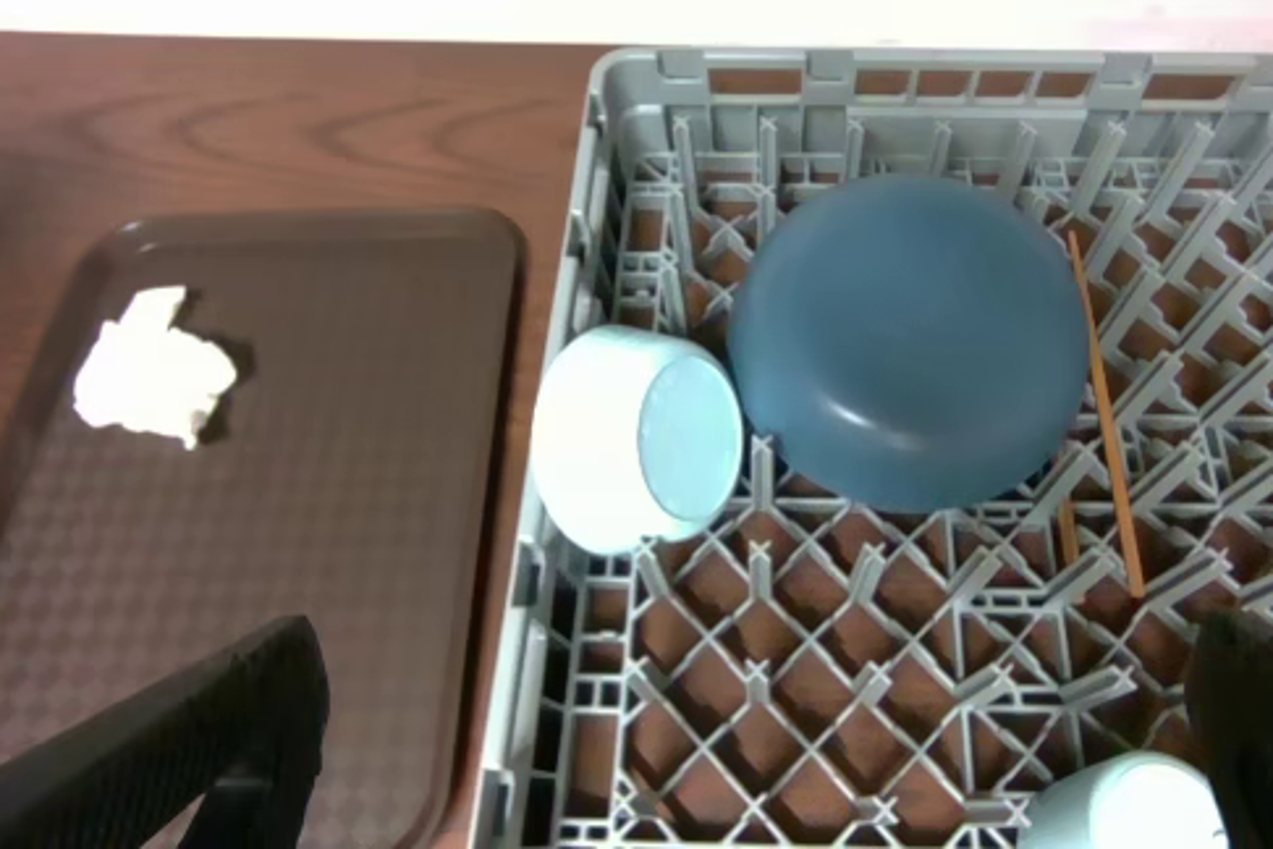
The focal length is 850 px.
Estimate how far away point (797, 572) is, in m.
0.474
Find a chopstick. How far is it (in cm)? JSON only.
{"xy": [1122, 520], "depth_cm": 46.5}
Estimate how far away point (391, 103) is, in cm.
65.6
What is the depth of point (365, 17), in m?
0.671
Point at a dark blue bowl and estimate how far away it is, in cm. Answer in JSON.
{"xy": [907, 320], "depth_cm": 43.3}
